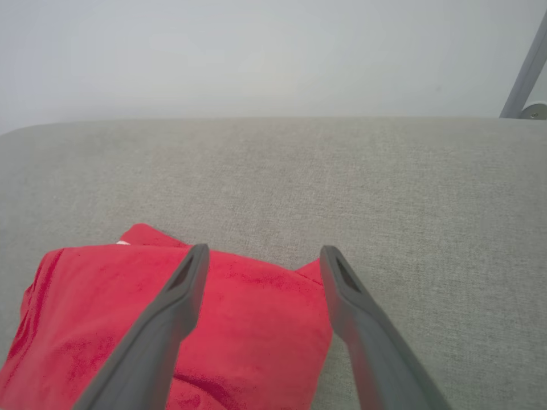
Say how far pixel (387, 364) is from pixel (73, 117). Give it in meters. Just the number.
0.842
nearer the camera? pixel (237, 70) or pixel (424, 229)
pixel (424, 229)
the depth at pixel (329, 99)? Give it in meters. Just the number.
0.503
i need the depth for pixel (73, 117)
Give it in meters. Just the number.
0.669
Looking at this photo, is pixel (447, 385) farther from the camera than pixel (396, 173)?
no
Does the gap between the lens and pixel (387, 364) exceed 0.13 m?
no
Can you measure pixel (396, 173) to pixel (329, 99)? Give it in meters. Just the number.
0.283
